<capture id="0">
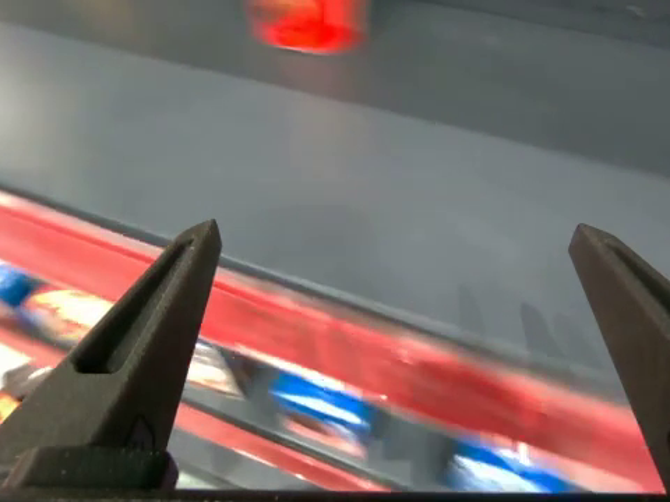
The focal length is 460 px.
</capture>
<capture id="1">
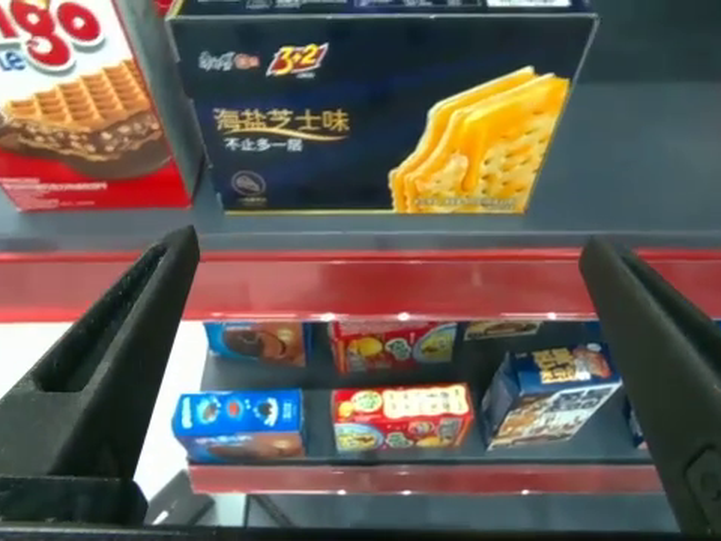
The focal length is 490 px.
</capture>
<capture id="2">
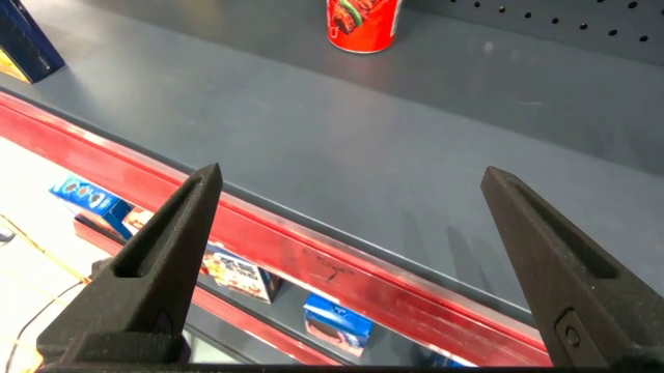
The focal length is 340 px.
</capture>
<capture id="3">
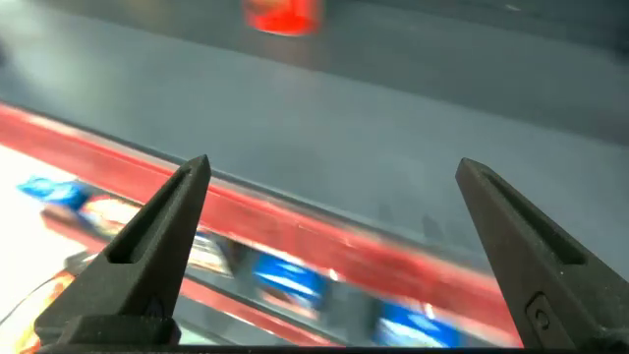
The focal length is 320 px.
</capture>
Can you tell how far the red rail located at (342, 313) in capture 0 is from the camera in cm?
Estimated at 19.1 centimetres.
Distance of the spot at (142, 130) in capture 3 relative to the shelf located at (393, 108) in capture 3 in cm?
They're about 18.4 centimetres apart.
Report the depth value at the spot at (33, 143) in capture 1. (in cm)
Roughly 18.9 centimetres from the viewpoint.
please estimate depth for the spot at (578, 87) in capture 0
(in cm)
27.6 centimetres.
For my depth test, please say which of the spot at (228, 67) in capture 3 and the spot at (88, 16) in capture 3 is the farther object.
The spot at (88, 16) in capture 3 is further away.
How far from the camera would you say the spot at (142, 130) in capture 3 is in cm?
I'd estimate 23.0 centimetres.
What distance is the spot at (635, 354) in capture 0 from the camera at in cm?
It's 9.1 centimetres away.
